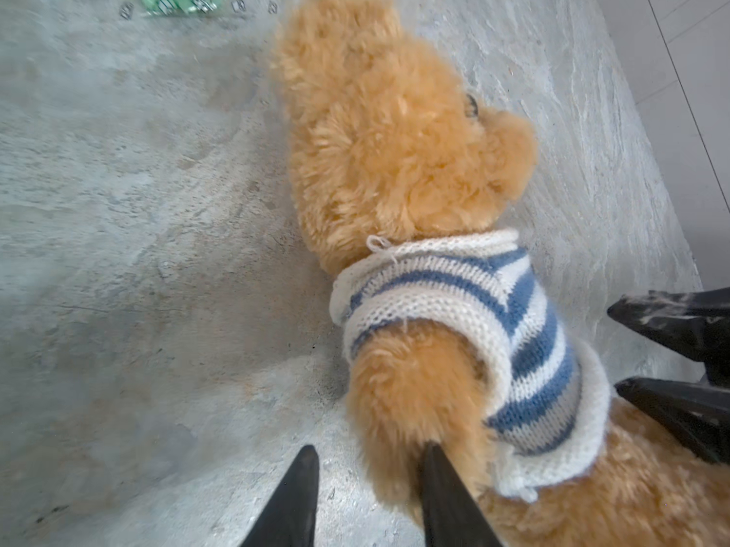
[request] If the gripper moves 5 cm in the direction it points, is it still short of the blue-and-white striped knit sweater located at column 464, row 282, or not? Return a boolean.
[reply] False
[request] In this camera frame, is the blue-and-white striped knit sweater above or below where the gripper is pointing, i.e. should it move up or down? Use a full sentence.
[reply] To face the blue-and-white striped knit sweater head-on, the arm should shift in its camera frame up.
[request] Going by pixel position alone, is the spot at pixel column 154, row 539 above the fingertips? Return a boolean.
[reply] False.
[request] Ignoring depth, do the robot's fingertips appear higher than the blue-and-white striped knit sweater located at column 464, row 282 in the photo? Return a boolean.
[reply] False.
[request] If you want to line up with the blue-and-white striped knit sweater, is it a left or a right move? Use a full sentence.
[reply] With the gripper as reference, the blue-and-white striped knit sweater sits to the right.
